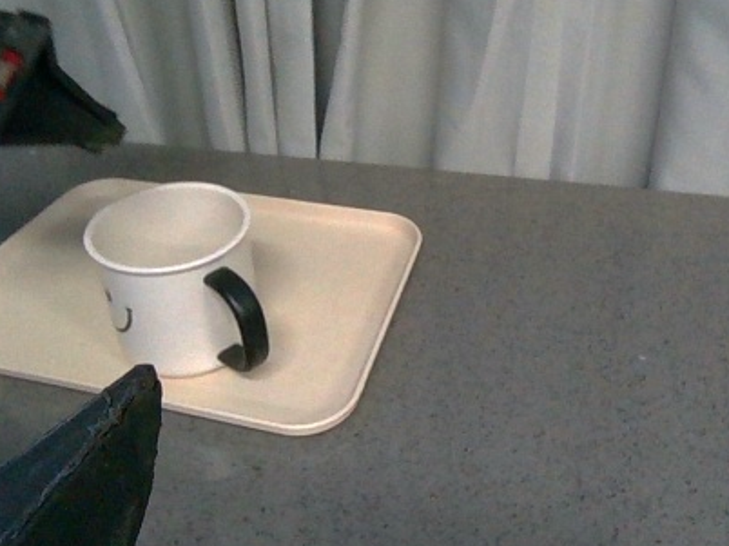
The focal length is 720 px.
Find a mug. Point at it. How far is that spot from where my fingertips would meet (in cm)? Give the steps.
Where the fingertips would meet: pixel (457, 390), depth ≈ 10.0 cm
Mug: pixel (169, 247), depth ≈ 48.0 cm
Ahead = object depth - fingertip depth = 48.0 - 10.0 = 38.0 cm
Right of the fingertips ≈ -16.2 cm
Down from the fingertips ≈ -1.0 cm
Straight-line distance = √(ahead² + right² + down²) = √(38.0² + (-16.2)² + (-1.0)²) = 41.3 cm
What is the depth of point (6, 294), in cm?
51.6
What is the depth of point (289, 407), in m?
0.42
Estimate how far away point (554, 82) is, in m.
0.59
